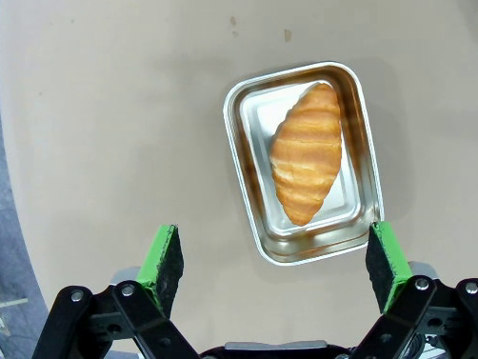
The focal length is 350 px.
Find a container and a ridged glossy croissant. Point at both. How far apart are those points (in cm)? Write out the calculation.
Container: at (259, 102), depth ≈ 35.5 cm
Ridged glossy croissant: at (306, 147), depth ≈ 32.0 cm
Offset across the image ≈ 6.3 cm
Depth offset = 35.5 - 32.0 = 3.5 cm
Straight-line distance = sqrt(offset across the image^2 + depth offset^2) = sqrt(6.3^2 + 3.5^2) = 7.2 cm
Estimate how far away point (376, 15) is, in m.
0.343
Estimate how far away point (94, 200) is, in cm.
37.1
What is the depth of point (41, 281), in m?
0.388
